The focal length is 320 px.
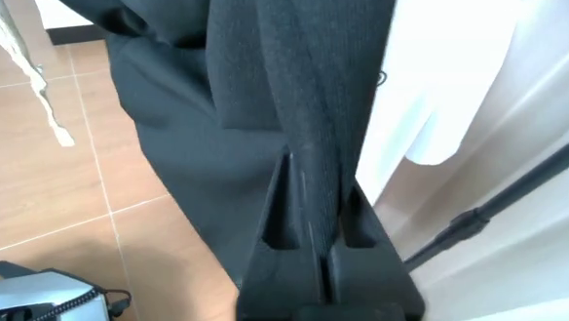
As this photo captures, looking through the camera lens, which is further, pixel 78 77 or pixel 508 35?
pixel 78 77

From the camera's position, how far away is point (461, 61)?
0.511 m

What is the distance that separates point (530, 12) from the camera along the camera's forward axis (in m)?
0.520

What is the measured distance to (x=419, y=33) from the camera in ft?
1.633

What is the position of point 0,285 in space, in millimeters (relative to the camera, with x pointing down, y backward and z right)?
(296, -741, -673)

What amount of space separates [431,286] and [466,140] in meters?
0.537

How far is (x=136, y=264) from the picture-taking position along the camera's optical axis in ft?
3.444

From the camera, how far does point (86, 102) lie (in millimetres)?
1410

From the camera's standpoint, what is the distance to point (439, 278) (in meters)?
0.969

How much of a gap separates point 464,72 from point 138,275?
1.069 metres

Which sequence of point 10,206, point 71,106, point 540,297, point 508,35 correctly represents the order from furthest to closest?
1. point 71,106
2. point 10,206
3. point 540,297
4. point 508,35

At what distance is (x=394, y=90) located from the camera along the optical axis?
0.576 meters

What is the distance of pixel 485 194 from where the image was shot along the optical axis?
67.2 centimetres

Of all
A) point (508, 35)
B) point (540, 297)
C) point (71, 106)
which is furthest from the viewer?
point (71, 106)

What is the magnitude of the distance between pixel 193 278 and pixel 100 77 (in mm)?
1086

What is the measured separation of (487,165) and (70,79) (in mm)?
1689

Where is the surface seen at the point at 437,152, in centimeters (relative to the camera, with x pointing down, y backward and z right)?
(-1.6, -63.0, 30.9)

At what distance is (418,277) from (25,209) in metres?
1.344

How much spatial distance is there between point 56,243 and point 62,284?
35.0 cm

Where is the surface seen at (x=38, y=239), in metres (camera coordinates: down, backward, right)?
(0.260, -1.027, -0.808)

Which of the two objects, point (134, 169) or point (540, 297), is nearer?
point (540, 297)

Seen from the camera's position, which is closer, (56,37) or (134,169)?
(134,169)

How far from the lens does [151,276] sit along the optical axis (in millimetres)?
1040
